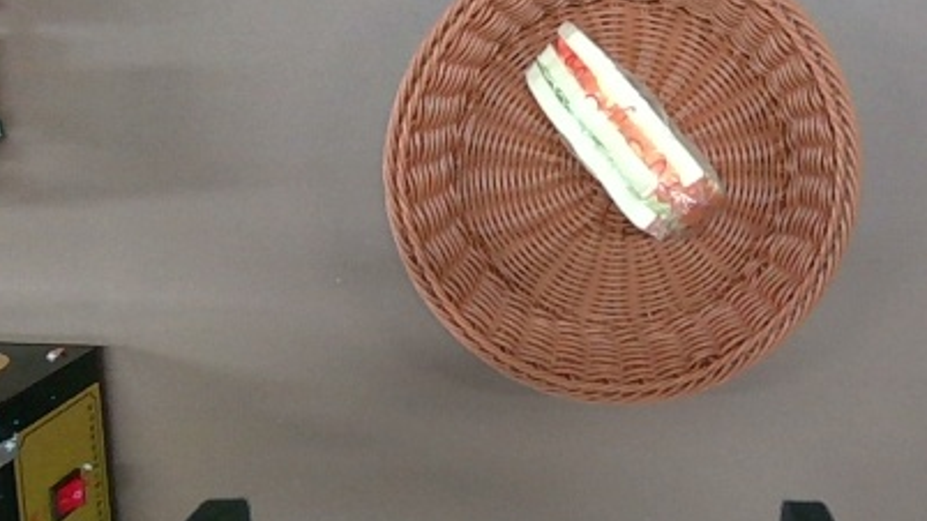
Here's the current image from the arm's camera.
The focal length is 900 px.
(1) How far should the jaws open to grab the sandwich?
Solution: ~52mm
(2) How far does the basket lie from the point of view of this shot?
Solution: ~589mm
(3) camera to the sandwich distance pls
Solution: ~504mm
